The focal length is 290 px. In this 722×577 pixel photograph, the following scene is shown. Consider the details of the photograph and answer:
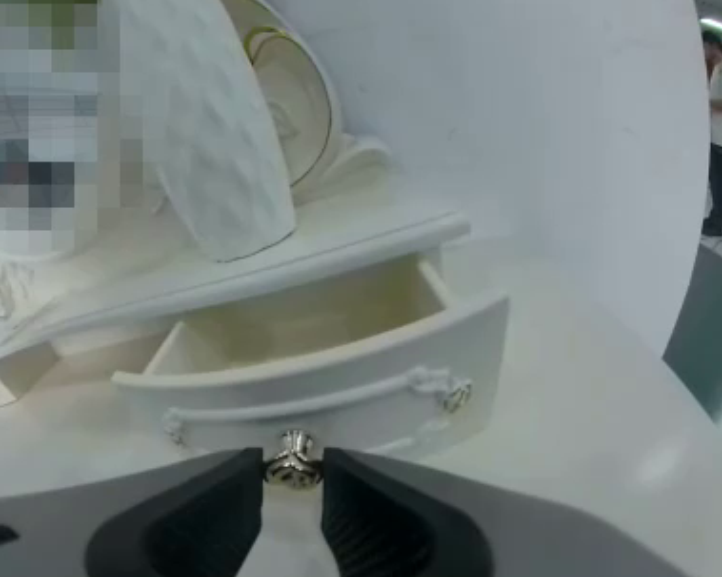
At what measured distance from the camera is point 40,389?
0.22m

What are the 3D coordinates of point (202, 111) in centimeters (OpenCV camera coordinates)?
(-6.7, -8.3, 10.6)

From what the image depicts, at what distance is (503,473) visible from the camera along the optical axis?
126 millimetres

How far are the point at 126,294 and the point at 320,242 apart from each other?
0.14 m

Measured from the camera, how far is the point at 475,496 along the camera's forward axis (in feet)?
0.22

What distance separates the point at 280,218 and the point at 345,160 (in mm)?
105

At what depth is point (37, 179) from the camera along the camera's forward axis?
7.91 inches

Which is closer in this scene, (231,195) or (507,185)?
(231,195)

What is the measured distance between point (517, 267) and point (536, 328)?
3.08 inches

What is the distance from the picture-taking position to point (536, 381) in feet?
0.55

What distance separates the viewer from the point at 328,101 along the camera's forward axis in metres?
0.20

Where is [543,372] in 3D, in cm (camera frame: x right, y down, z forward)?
(11.8, 5.0, 17.2)

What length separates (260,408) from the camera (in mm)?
104

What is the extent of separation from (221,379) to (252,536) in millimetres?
64

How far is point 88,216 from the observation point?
8.11 inches

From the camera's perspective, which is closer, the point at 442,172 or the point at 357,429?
the point at 357,429

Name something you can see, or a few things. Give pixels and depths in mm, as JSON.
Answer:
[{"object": "drawer", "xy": [322, 381], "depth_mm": 105}, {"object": "vase", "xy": [202, 98], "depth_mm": 103}, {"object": "small metal knob", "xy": [290, 457], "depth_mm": 98}]

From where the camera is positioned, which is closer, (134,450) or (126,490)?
(126,490)
